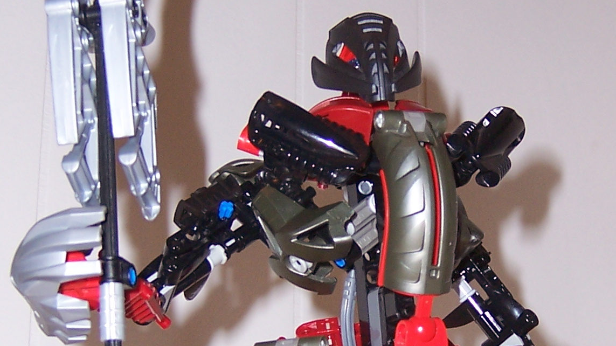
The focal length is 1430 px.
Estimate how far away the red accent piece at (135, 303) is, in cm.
44.4
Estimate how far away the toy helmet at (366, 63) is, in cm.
49.3
